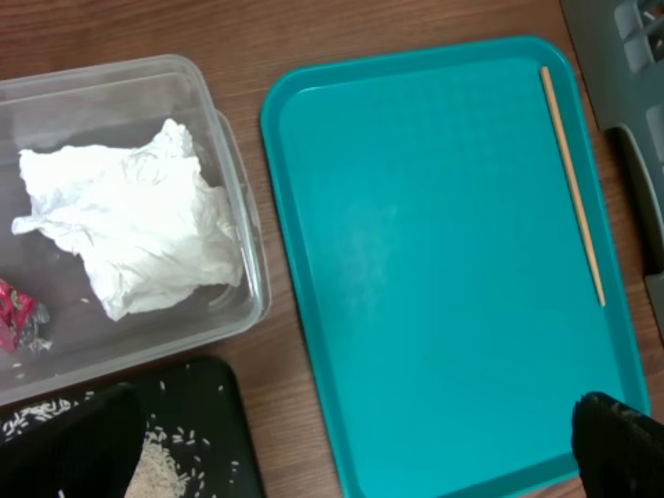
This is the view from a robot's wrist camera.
How far away from the viewer does the point at (x=461, y=260) sit? I need it in cm. Tell me briefly.
Answer: 41 centimetres.
Would you say the point at (x=381, y=111) or the point at (x=75, y=116) is farther from the camera? Tell me briefly.
Answer: The point at (x=381, y=111), it's more distant.
How far away from the viewer does the point at (x=578, y=340) sit? I need it in cm. Tell me briefly.
Answer: It's about 42 centimetres away.
For the log: distance between the point at (x=578, y=340) and the point at (x=139, y=328)? I need it in cm. Tell me briefly.
Answer: My estimate is 40 centimetres.
Distance from the point at (x=628, y=331) to the point at (x=75, y=116)? I need it in cm. Tell me briefly.
Answer: roughly 51 centimetres
